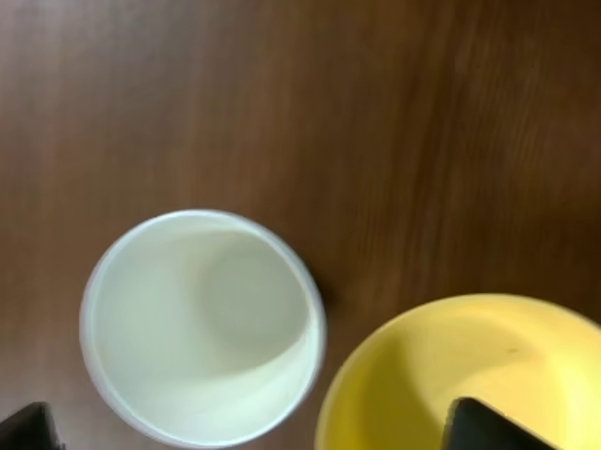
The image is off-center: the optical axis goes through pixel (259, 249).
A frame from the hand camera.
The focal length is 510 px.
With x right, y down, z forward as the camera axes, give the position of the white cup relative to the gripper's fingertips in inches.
(-1.0, -0.1, 5.9)
